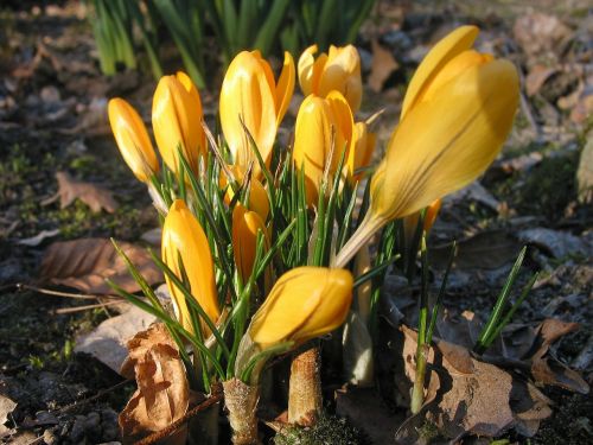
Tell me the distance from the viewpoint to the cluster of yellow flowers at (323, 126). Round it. Its depth is about 37 cm.
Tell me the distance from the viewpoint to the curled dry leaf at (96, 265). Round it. Its depth is about 53 cm.
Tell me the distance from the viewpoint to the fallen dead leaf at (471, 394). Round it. Its depth is about 39 cm.
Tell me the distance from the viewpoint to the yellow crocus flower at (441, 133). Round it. Its depth is about 32 cm.
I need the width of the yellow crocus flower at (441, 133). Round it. 3 cm, roughly.
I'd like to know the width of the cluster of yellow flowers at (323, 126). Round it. Maybe 12 cm.
